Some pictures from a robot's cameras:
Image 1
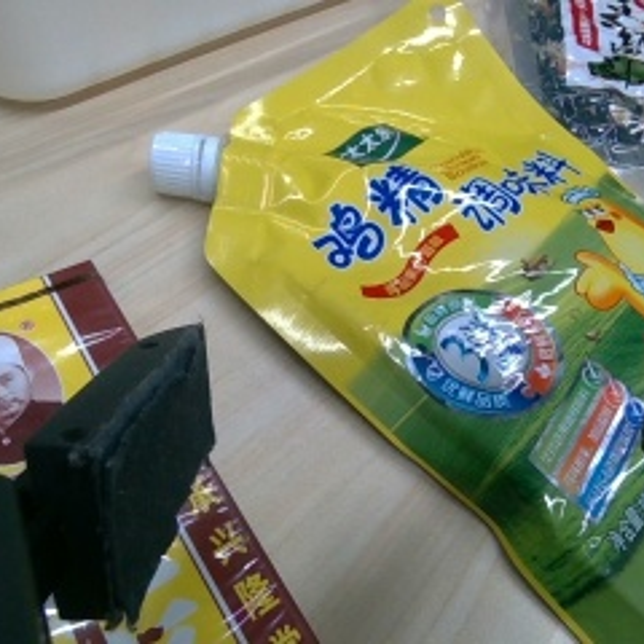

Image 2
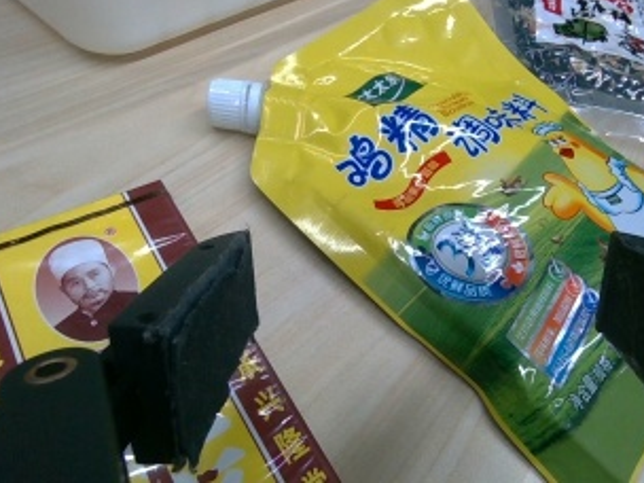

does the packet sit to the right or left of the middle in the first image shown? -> Right.
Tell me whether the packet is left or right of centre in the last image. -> Right.
